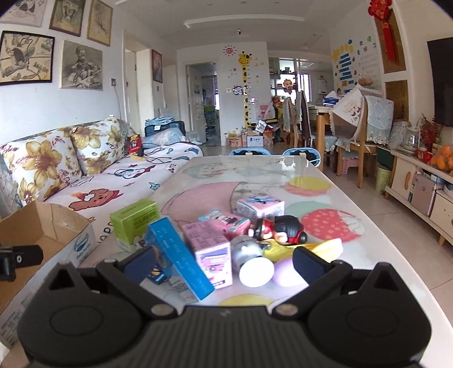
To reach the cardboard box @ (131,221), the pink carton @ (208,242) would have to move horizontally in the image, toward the left.
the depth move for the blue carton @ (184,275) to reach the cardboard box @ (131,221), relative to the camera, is farther
